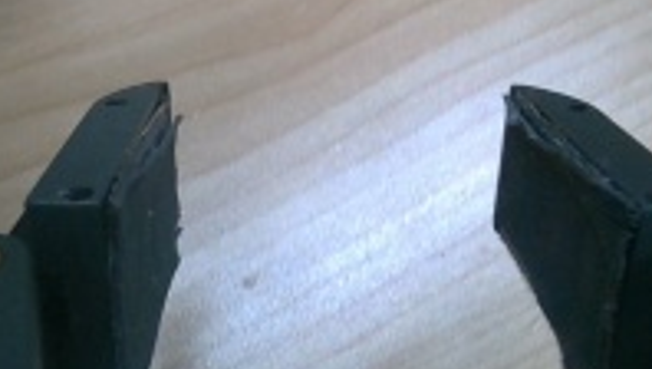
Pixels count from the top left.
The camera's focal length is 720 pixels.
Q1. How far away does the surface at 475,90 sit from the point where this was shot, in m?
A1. 0.167

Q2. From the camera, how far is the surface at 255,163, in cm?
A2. 15.1

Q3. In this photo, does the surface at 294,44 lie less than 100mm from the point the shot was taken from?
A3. no

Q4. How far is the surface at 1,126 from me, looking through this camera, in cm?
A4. 14.7

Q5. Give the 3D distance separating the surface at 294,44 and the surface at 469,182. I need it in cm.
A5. 5.1

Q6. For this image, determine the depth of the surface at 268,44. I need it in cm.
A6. 16.6

